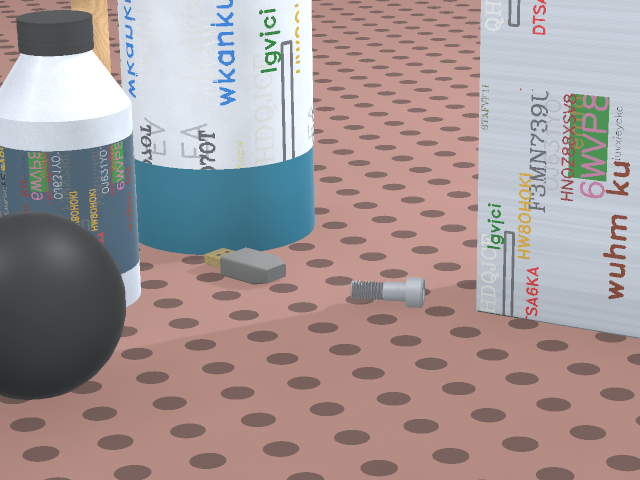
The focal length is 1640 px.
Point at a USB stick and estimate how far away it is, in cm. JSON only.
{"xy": [247, 265], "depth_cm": 69.9}
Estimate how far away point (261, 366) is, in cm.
61.4
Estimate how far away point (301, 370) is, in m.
0.609
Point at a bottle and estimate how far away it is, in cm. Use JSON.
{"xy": [70, 137], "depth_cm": 64.2}
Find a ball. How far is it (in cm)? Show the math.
Position in the image: (55, 305)
Edge pixels: (62, 394), (63, 217)
Size in pixels = sqrt((63 - 62)**2 + (394 - 217)**2) = 177 px
Actual size ~ 6.2 cm
Distance = focal length * actual size / size in pixels = 1640 * 6.2 / 177 = 57.4 cm
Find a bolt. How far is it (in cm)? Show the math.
Position in the image: (392, 291)
Edge pixels: (350, 292), (424, 292)
Size in pixels = 424 - 350 = 74 px
Actual size ~ 3.1 cm
Distance = focal length * actual size / size in pixels = 1640 * 3.1 / 74 = 68.7 cm
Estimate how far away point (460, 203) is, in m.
0.811
